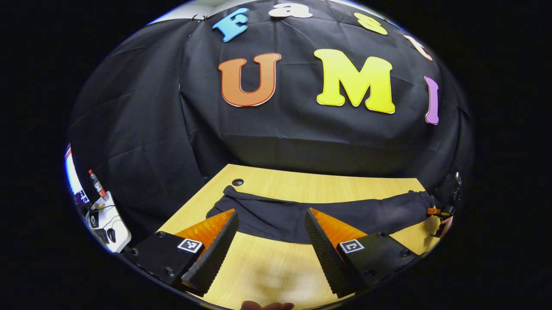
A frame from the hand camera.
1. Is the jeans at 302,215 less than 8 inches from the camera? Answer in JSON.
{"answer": false}
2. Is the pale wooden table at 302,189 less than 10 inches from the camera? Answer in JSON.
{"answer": false}
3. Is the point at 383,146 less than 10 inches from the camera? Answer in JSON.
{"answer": false}
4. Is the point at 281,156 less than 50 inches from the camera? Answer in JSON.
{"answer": true}
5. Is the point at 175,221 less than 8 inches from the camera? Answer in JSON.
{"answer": false}
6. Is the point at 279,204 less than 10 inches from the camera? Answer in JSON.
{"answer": false}
